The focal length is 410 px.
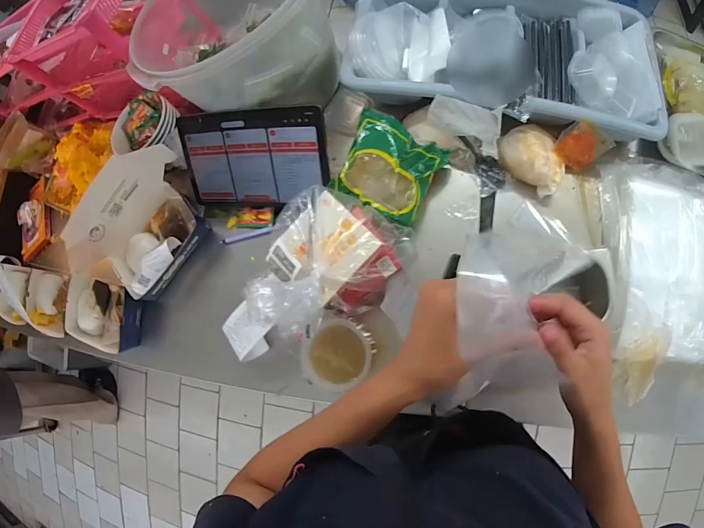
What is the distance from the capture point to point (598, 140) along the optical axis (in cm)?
51.0

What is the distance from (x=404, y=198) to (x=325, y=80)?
248 mm

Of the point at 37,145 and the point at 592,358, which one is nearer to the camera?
the point at 592,358

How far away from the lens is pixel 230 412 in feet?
5.092

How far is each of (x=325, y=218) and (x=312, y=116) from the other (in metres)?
0.146

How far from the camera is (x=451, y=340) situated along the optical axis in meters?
0.274

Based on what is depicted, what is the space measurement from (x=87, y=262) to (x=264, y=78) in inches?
17.95

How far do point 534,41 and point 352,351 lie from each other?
1.960ft

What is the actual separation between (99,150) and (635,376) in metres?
1.067

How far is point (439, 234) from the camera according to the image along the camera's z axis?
58.0cm

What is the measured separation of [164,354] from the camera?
0.660 metres

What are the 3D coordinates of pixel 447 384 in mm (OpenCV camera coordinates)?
(67, 85, 276)

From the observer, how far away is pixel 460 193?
0.606 m

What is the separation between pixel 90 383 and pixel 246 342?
1745mm

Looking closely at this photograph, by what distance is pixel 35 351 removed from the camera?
1498 mm

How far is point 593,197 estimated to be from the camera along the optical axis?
1.833 ft

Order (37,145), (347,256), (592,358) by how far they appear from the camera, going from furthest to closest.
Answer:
(37,145) → (347,256) → (592,358)

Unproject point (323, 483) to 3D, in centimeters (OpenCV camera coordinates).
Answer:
(-2.2, 15.0, 25.3)

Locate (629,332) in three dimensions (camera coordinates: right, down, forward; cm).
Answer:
(38.5, 8.9, 46.9)

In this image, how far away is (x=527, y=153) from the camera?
0.536 meters

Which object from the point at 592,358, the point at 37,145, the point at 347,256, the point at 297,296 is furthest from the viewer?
the point at 37,145

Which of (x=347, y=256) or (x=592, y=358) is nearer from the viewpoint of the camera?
(x=592, y=358)

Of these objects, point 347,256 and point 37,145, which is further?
point 37,145
